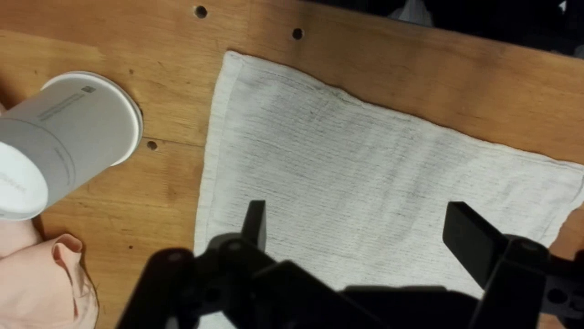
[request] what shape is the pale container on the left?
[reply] roughly cylindrical, like a cup
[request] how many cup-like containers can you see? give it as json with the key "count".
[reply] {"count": 1}
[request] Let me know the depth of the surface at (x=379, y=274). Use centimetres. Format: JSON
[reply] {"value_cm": 40.2}
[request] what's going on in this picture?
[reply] a gripper's black fingers are over a whitish cloth spread on a wooden surface, with a pale cup-like container lying on its side and some pinkish fabric off to the left.
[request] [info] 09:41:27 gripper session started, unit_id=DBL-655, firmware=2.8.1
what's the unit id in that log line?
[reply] the unit id is DBL-655.
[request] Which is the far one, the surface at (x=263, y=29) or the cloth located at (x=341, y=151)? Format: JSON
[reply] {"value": "cloth located at (x=341, y=151)"}
